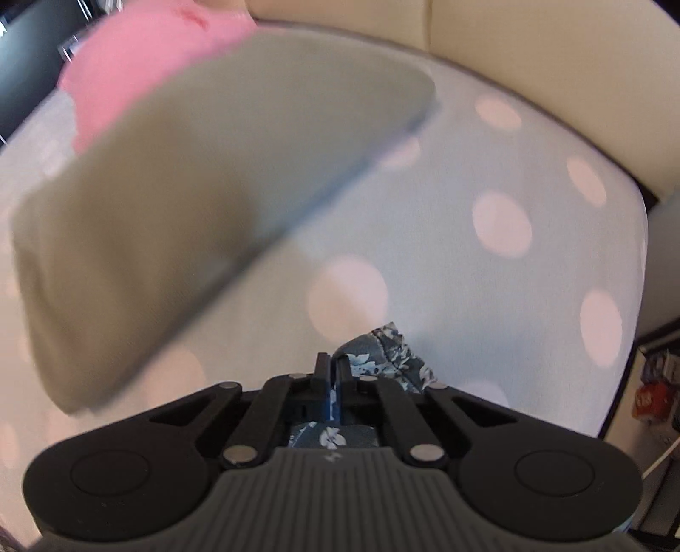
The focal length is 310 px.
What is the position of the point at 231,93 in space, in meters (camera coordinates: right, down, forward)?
(-0.125, -0.234, 0.319)

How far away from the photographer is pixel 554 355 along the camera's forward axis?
9.09 inches

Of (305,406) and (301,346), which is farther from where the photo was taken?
(301,346)

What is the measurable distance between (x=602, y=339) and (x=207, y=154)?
1.430 feet

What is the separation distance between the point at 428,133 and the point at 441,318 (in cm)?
22.2

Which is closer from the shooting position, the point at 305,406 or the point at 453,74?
the point at 305,406

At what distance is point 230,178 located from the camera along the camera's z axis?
0.28 metres

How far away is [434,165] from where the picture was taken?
1.025ft

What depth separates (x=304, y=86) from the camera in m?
0.32

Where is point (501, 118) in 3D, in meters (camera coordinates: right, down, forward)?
(0.220, -0.225, 0.341)

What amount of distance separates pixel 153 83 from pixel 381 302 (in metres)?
0.49

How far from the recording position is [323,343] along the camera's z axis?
25.8 centimetres

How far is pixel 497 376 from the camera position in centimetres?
23.1

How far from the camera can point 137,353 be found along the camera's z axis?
244mm

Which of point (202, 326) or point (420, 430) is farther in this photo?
point (202, 326)

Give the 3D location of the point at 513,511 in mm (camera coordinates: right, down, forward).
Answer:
(30, 37, 38)

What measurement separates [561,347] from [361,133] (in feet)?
0.95

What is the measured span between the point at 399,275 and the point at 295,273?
0.299ft

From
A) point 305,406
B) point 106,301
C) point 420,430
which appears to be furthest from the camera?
point 106,301

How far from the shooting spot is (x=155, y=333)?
0.25 meters

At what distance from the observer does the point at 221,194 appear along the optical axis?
0.28 meters

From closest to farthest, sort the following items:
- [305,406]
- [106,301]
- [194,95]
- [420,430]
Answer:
[420,430]
[305,406]
[106,301]
[194,95]

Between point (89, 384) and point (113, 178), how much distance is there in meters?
0.22
